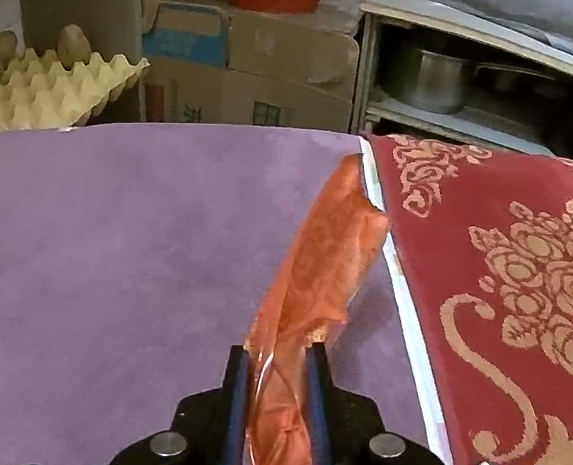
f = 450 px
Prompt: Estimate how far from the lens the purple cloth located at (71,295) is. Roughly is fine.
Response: 0.24 m.

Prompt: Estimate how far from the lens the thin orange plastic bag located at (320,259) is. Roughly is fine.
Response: 0.15 m.

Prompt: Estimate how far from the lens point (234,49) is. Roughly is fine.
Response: 0.64 m.

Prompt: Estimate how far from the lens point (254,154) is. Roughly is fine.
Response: 0.35 m.

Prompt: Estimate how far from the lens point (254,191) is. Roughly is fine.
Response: 0.32 m.

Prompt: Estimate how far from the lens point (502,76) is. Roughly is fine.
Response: 0.92 m.

